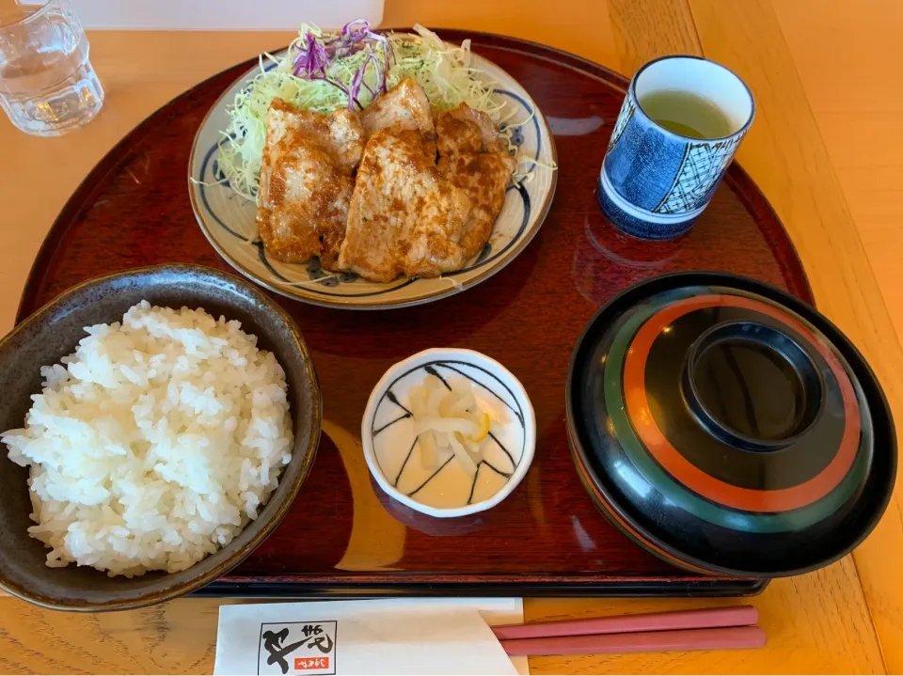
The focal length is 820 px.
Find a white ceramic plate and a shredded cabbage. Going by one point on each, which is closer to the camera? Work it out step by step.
White ceramic plate: pixel (349, 287), depth ≈ 41.4 cm
Shredded cabbage: pixel (336, 89), depth ≈ 46.9 cm
Depths: 41.4 < 46.9
Closer: white ceramic plate
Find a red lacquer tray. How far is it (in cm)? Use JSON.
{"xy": [470, 319], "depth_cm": 41.9}
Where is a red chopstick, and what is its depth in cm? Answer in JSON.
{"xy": [633, 622], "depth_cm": 35.1}
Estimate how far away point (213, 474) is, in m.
0.33
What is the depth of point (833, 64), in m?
0.55
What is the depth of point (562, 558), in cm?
35.7
